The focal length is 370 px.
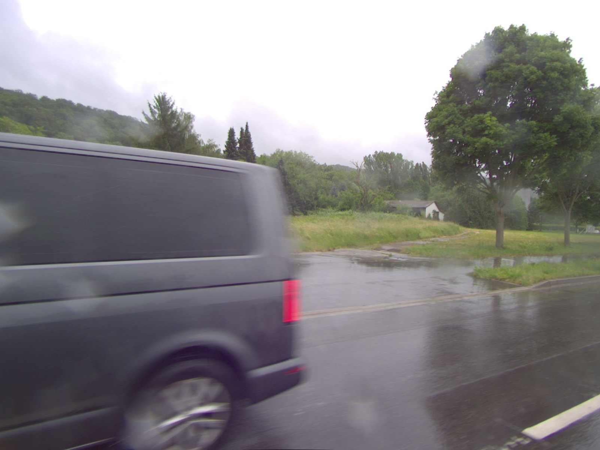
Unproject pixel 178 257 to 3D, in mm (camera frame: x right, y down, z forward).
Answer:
(-724, 186, 2172)

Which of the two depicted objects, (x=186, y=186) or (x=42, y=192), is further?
(x=186, y=186)

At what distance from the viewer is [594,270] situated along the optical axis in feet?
42.3

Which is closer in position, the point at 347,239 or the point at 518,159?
the point at 347,239

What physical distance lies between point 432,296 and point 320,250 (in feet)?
20.1

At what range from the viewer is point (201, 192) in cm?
5925

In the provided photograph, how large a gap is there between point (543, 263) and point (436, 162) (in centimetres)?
1163

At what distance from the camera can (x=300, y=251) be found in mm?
2609

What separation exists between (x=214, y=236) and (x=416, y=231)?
29.5m

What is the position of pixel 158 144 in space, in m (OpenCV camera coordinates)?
(-21.01, -11.49, 54.13)

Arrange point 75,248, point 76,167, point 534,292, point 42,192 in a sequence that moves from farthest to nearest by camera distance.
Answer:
point 76,167
point 42,192
point 534,292
point 75,248

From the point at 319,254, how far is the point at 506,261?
38.3 feet

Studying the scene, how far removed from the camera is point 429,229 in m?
36.4

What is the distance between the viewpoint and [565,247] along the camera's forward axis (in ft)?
80.4

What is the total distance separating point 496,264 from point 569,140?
1035cm

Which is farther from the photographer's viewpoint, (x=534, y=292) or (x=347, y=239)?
(x=534, y=292)

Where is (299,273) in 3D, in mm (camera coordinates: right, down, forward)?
(-5, 323, 2569)

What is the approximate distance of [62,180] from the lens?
49.2 meters

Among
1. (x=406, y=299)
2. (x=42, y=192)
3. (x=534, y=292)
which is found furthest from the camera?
(x=42, y=192)

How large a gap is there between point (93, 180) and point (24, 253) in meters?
58.4

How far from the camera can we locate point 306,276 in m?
2.63

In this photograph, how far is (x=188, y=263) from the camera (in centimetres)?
222

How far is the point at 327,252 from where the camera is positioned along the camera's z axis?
109 inches
